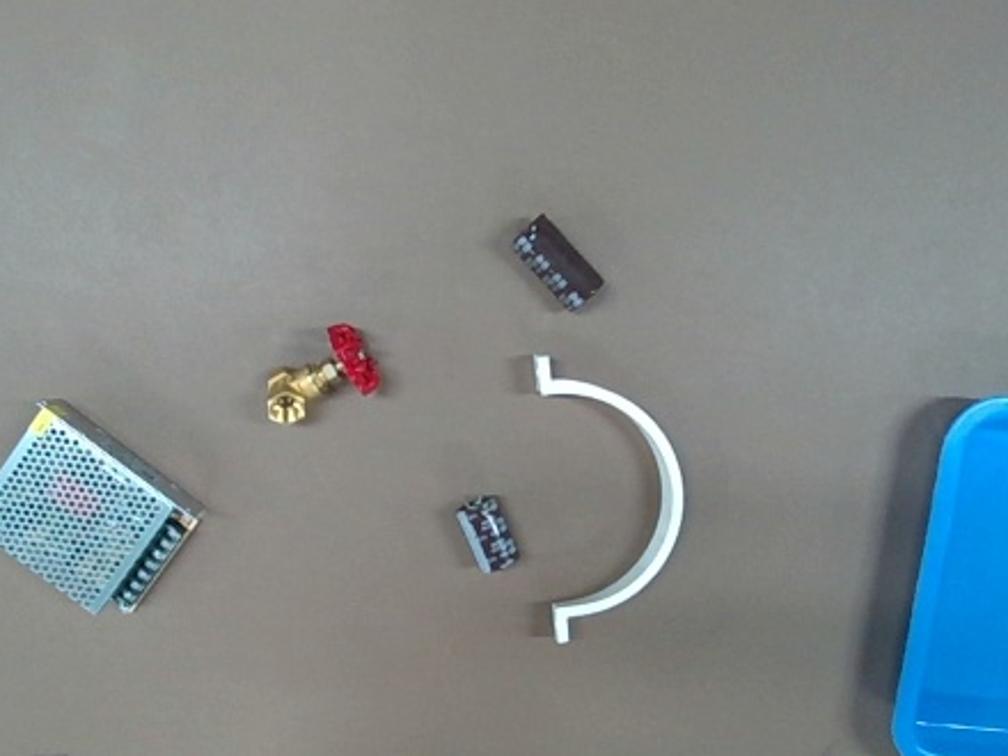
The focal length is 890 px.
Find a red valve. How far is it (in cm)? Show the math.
Pixel: (360, 367)
Edges: (337, 325), (372, 390)
Apparent size = √((372 − 337)² + (390 − 325)²) = 74 px
Real size ≈ 4.7 cm
Depth = focal length × real size / apparent size = 890 × 4.7 / 74 = 56.5 cm
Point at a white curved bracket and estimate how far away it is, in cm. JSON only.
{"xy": [553, 386], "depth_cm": 58.9}
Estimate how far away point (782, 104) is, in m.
0.58
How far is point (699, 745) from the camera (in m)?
0.65
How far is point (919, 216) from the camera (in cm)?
58.8
